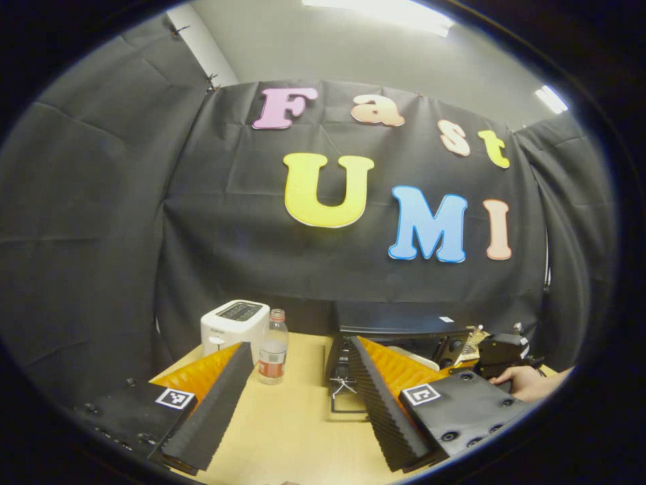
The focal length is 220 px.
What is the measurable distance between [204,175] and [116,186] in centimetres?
40.0

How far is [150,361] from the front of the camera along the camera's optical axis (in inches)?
21.00

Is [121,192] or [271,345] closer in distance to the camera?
[271,345]

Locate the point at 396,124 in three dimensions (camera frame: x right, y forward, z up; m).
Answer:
(0.371, 0.847, 0.633)

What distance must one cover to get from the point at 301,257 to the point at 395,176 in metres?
0.54

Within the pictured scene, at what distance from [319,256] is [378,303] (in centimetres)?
28.8

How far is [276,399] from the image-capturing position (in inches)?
13.99

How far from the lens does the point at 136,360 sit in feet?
1.51

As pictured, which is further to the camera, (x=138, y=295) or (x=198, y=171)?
(x=198, y=171)

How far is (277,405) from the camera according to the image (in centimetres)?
33.1

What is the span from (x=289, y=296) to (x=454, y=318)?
1.904 feet

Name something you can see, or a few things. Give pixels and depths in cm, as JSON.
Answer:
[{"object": "white toaster", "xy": [234, 321], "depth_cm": 44.3}, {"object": "oven", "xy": [394, 323], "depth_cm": 47.3}, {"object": "plastic bottle", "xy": [273, 353], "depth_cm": 40.6}]

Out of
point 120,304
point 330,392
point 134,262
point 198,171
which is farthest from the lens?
point 198,171

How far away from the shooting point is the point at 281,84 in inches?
35.13

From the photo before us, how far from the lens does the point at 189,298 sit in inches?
29.19

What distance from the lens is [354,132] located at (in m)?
0.85

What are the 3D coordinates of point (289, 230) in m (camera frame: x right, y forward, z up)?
(-0.125, 0.785, 0.050)

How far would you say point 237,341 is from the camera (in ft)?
1.33
